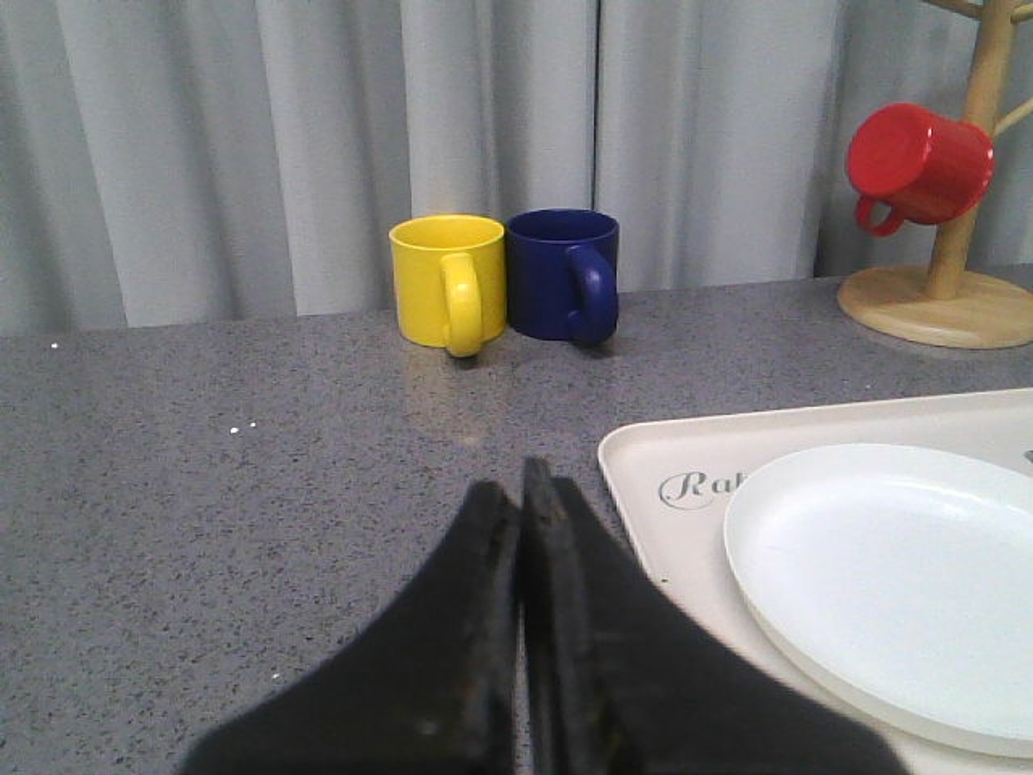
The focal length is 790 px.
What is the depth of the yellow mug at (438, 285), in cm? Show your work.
True span ≈ 8.4 cm
Edge pixels: (395, 288), (504, 283)
Apparent span = √((504 − 395)² + (288 − 283)²) = 109 px
Depth = focal length × true span / apparent span = 790 × 8.4 / 109 = 60.9 cm
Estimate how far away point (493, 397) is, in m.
0.534
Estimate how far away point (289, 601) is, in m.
0.365
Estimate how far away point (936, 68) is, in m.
0.652
